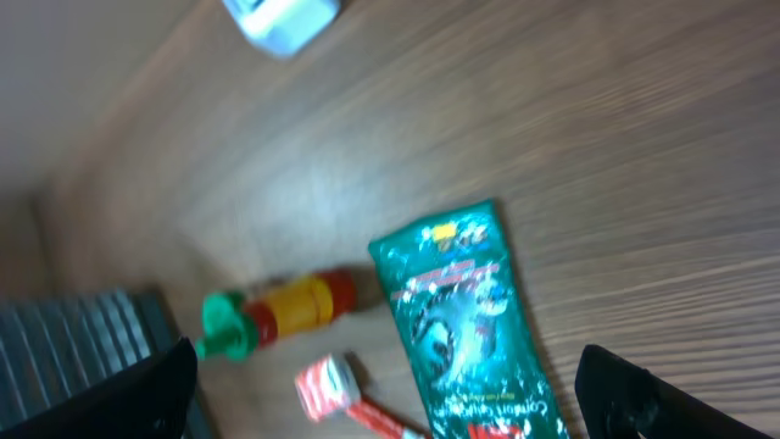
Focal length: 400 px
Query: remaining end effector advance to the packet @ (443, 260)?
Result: ~25.8 cm.
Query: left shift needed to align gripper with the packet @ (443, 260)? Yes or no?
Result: No.
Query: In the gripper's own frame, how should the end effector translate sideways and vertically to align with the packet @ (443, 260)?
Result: 5.3 cm right, then 12.3 cm down.
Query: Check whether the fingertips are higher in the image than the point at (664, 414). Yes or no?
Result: Yes.
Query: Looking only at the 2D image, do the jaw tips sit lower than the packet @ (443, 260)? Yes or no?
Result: Yes.
